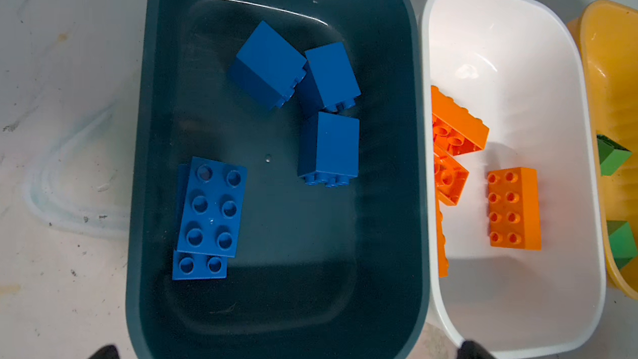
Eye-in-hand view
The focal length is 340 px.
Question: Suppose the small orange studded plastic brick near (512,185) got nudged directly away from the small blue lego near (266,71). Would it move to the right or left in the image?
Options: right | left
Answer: right

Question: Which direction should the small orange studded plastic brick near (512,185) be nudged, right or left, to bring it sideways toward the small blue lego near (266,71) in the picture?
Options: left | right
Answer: left

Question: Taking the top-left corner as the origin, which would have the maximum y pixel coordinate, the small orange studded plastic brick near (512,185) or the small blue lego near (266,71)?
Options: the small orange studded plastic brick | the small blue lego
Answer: the small orange studded plastic brick

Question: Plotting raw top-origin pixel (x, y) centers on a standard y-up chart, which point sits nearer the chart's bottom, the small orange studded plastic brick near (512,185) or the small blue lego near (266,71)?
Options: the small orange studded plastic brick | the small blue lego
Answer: the small blue lego

